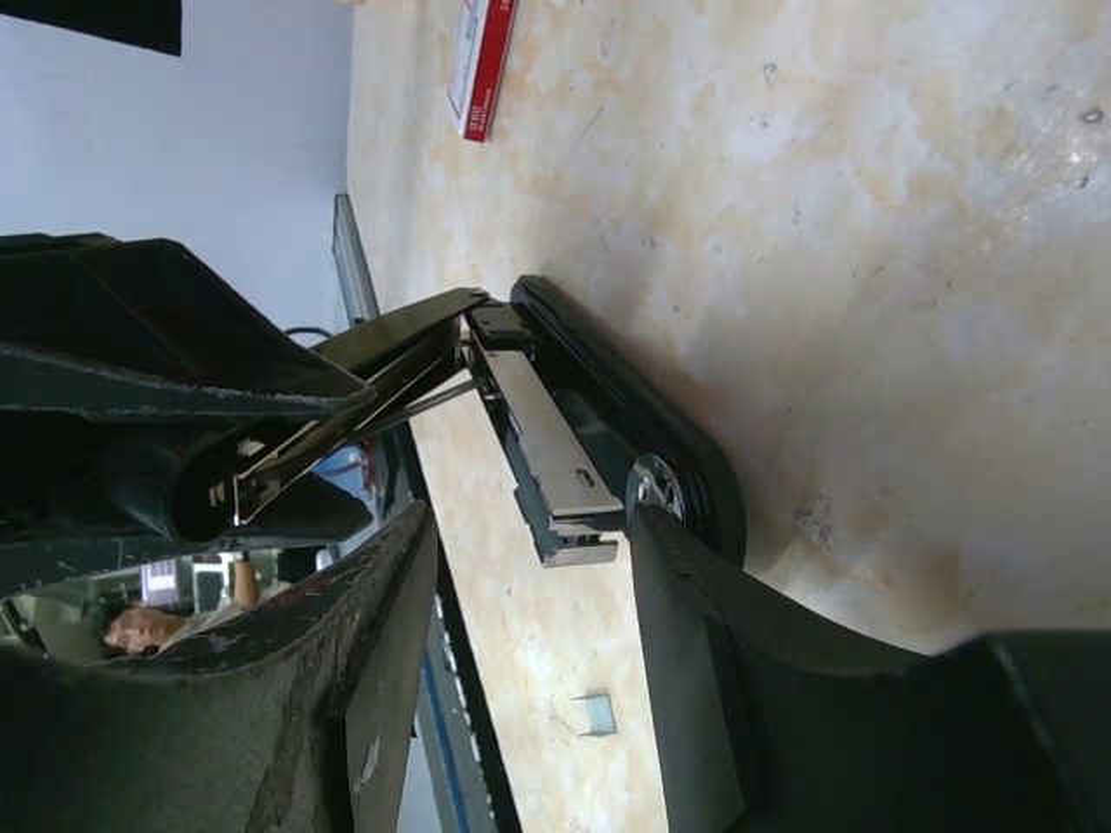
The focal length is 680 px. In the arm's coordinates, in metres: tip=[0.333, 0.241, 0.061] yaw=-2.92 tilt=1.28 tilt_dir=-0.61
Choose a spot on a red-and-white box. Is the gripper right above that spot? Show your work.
Red-and-white box: pixel (488, 65)
Spot straight below the gripper: (717, 497)
Error right in the image ≈ -0.142 m
Error up in the image ≈ 0.155 m
Image right, in the arm's axes = (cos(yaw), sin(yaw)) = (cos(-2.92), sin(-2.92)) = (-0.976, -0.220)
Image up, in the arm's axes = (-sin(yaw), cos(yaw)) = (0.220, -0.976)
Move = error right × image right + error up × image up = -0.142 × (-0.976, -0.220) + 0.155 × (0.220, -0.976) = (0.173, -0.120) m
Goal = tip + move = (0.333, 0.241) + (0.173, -0.120) = (0.506, 0.121) m
Length of the move = √(0.173² + (-0.120)²) = 0.211 m
Lined up (within 0.02 m)? 0.211 ≥ 0.02, so no
